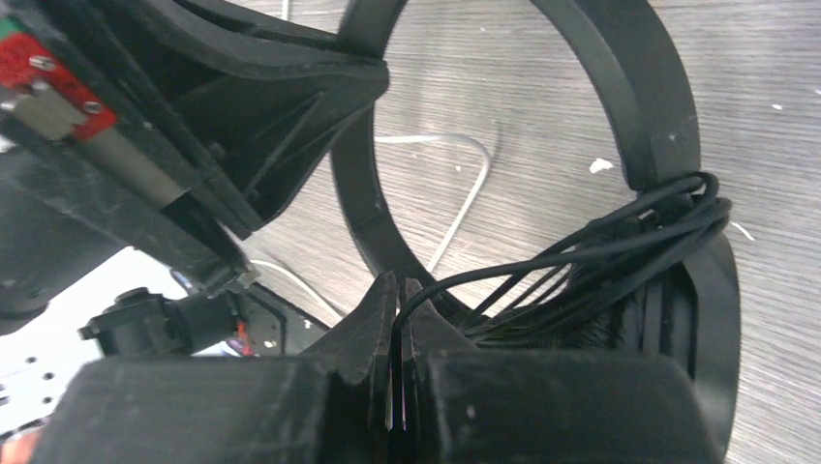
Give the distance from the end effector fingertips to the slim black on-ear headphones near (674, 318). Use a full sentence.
The slim black on-ear headphones near (674, 318) sits 0.084 metres from the gripper's fingertips.
